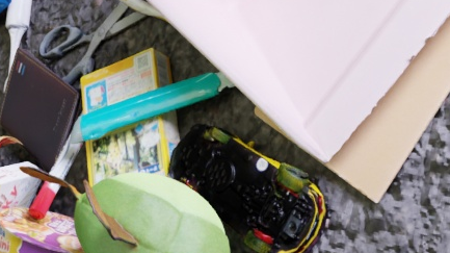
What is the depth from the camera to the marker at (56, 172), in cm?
90.8
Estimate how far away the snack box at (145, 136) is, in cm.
88.0
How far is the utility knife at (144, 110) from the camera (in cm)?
83.8
